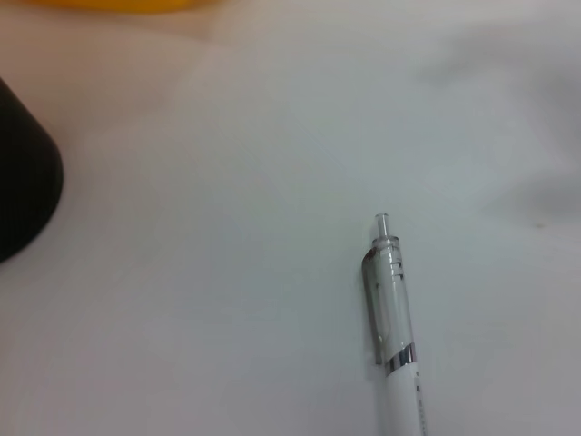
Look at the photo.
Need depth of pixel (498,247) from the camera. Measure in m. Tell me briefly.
The depth of pixel (498,247) is 0.226 metres.
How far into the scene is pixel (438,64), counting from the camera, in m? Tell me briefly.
The camera is separated from pixel (438,64) by 0.263 metres.
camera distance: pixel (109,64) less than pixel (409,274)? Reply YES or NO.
NO
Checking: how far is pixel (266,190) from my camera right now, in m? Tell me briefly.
The camera is separated from pixel (266,190) by 0.243 metres.
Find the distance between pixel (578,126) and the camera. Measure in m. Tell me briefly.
The distance from the camera to pixel (578,126) is 0.245 metres.
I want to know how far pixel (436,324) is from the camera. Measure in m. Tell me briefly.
Looking through the camera, pixel (436,324) is about 0.215 metres away.
